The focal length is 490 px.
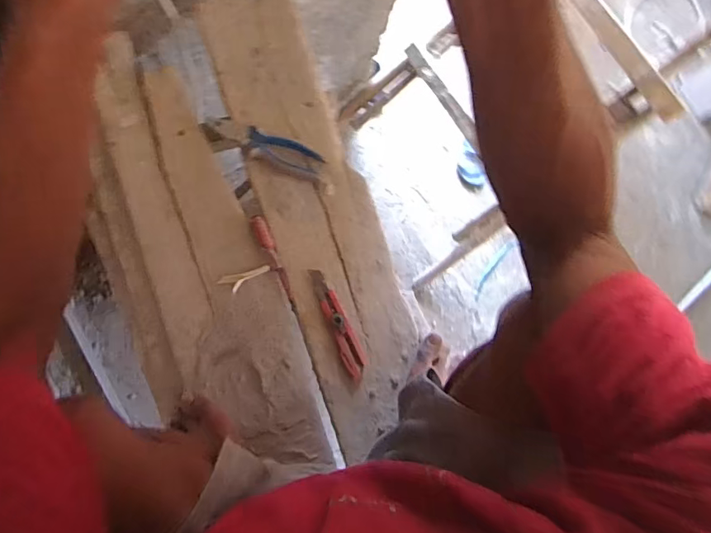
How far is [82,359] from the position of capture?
177.0 cm

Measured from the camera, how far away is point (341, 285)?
76.0 centimetres

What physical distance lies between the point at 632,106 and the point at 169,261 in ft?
4.43

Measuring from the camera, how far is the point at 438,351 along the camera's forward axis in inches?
29.20

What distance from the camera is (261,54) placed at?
771 millimetres

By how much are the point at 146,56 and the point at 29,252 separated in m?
0.77

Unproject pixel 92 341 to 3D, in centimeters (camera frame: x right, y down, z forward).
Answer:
(-98.9, 28.4, 178.9)

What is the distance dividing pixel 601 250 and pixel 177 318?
575 millimetres

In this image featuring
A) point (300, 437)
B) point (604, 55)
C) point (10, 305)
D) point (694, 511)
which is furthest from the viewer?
point (604, 55)

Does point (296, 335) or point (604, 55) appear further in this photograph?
point (604, 55)

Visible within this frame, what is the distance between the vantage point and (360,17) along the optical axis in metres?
1.28

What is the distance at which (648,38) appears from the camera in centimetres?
239.8

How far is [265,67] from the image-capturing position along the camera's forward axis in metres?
0.77

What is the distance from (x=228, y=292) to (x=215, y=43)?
1.272 feet

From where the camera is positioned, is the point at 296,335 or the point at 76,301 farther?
the point at 76,301

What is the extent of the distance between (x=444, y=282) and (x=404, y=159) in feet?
1.72

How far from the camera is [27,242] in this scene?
10.36 inches

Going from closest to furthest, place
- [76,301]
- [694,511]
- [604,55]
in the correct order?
[694,511] → [604,55] → [76,301]

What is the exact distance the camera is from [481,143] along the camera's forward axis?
34.6cm

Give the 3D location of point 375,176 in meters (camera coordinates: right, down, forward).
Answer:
(0.079, -0.372, 2.010)

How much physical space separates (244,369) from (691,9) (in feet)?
8.74

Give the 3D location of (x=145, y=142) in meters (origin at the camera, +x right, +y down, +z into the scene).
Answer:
(-0.321, -0.190, 0.733)

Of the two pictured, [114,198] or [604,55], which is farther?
[604,55]
